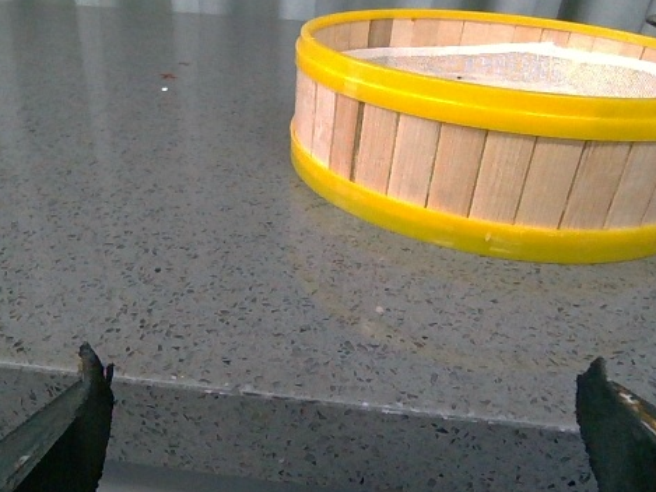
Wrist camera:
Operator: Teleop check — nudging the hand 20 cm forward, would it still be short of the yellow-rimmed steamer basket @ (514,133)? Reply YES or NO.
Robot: NO
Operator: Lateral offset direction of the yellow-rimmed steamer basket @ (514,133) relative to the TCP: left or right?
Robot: From what I can see, right.
